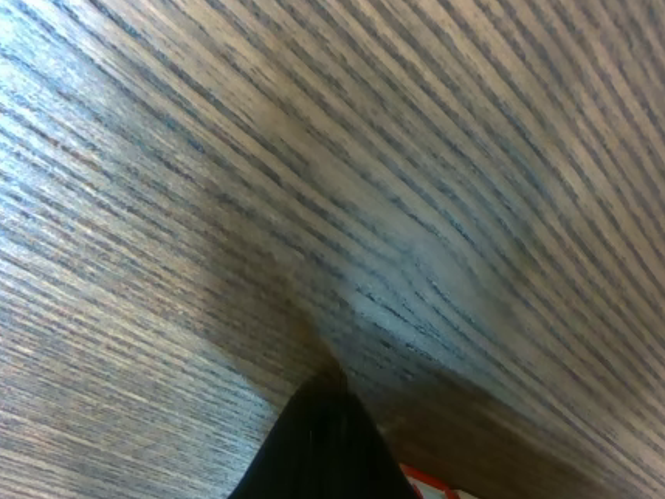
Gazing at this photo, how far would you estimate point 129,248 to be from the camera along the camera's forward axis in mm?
74

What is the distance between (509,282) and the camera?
90 millimetres

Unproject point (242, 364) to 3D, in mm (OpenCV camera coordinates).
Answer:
(-16, 20, 89)

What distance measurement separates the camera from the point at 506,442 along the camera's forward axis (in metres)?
0.11

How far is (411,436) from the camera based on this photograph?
107mm

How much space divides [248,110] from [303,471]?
48mm

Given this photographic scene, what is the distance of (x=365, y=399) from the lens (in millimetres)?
99

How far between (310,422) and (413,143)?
0.05 m

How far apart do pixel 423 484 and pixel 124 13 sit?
108mm

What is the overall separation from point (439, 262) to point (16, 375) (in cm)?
7.3

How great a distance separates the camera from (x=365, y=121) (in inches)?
2.78

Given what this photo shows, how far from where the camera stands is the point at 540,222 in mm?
85

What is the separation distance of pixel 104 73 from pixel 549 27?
0.194 ft

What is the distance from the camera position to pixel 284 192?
74mm

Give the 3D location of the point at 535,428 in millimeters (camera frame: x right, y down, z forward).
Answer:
(45, 40, 113)

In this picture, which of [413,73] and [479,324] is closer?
[413,73]

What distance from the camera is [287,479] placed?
6.3 cm

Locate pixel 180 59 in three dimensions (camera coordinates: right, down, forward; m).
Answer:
(-0.019, -0.024, 0.062)
